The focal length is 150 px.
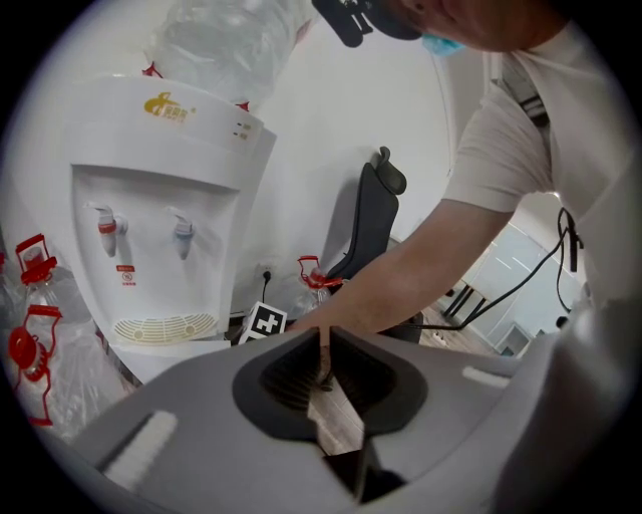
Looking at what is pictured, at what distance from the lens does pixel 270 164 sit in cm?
44.2

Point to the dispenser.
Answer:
(159, 201)

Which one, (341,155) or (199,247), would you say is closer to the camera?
(199,247)

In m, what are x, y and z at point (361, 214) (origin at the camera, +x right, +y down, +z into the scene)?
(0.170, -0.184, 0.638)

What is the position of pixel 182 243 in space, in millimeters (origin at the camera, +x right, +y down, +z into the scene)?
(-220, -20, 186)

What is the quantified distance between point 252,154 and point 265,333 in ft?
0.85

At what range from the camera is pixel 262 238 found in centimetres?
57.6

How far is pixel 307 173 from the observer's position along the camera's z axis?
1.769 ft

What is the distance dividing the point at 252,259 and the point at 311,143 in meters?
0.51

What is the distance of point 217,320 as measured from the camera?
0.30 meters

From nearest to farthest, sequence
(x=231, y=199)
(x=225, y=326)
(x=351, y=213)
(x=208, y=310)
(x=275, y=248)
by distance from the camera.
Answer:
(x=231, y=199) → (x=208, y=310) → (x=225, y=326) → (x=275, y=248) → (x=351, y=213)

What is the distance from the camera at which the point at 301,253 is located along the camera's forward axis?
73.7cm

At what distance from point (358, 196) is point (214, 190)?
0.55 meters

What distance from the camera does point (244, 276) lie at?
2.016ft

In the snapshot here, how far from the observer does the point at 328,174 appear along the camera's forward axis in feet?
1.95

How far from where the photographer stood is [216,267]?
0.803 feet

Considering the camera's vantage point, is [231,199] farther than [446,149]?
No

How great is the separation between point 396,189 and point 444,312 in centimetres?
270.2
